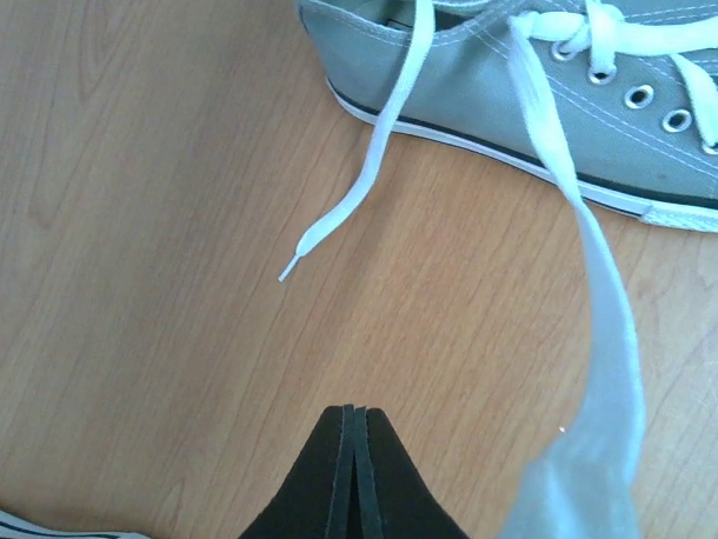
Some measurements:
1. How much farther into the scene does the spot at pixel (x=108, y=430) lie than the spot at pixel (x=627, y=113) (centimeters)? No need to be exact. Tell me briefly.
About 12 cm further away.
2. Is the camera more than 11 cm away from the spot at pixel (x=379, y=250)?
Yes.
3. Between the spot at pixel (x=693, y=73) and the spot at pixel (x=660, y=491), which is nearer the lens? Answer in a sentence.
I'd say the spot at pixel (x=693, y=73).
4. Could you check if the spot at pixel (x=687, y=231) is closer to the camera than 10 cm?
No.
